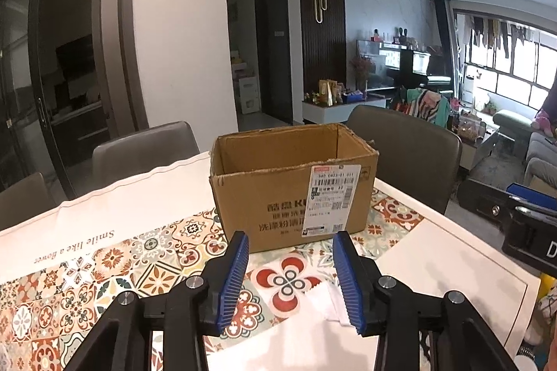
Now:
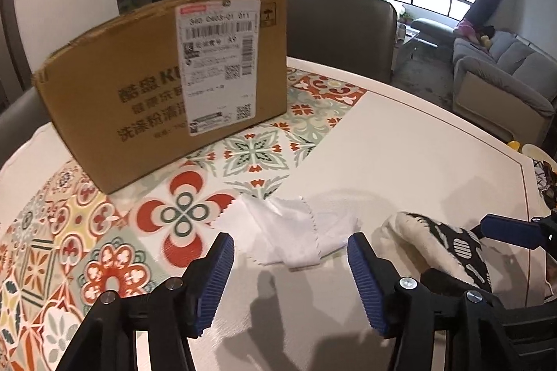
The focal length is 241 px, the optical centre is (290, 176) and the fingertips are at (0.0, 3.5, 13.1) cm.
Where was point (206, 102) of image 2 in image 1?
[317, 220]
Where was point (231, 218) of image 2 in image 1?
[317, 293]
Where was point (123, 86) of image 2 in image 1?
[271, 203]
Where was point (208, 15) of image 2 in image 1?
[329, 173]
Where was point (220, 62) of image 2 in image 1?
[331, 200]
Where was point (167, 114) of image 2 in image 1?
[292, 222]
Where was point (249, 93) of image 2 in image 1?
[343, 218]
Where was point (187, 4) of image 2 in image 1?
[318, 165]
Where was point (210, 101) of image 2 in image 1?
[319, 220]
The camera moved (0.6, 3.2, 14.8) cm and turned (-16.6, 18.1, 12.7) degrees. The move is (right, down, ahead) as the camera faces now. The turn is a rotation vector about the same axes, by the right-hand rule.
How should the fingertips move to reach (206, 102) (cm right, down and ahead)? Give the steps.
Same point in image 1: (317, 220)
Lens distortion: too large to triangulate
Depth by eye ≈ 20.3 cm
Right of the camera ≈ -7.6 cm
Down from the camera ≈ -6.8 cm
Offset = (right, down, depth) - fingertips = (-7.6, -6.8, 20.3) - (0.0, 3.5, 13.1) = (-7.6, -10.3, 7.2) cm
Between the fingers? no
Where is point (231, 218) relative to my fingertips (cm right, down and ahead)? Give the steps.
Same point in image 1: (317, 293)
Lens distortion: too large to triangulate
Depth by eye ≈ 17.9 cm
Right of the camera = (x - centre x) · depth / focal length = (231 - 290) · 17.9 / 241 = -4.4 cm
Down from the camera = (y - centre y) · depth / focal length = (218 - 176) · 17.9 / 241 = 3.1 cm
Offset = (right, down, depth) - fingertips = (-4.4, 3.1, 17.9) - (0.0, 3.5, 13.1) = (-4.4, -0.4, 4.8) cm
Between the fingers? no
